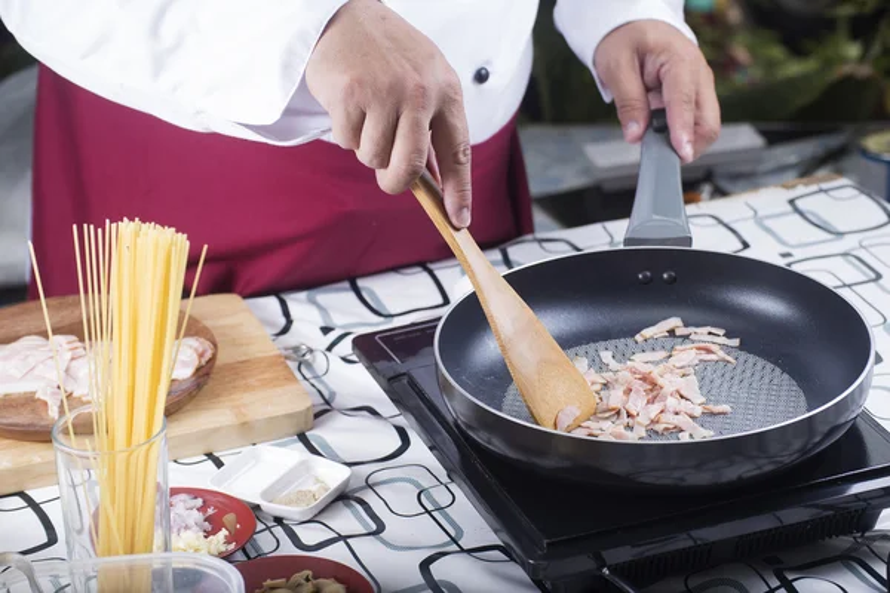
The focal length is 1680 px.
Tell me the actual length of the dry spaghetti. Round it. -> 21 cm
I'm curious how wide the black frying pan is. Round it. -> 27 cm
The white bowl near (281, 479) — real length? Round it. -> 10 cm
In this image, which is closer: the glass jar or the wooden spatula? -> the glass jar
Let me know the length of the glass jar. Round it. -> 11 cm
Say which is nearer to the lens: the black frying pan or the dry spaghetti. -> the dry spaghetti
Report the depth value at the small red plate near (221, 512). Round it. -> 114 cm
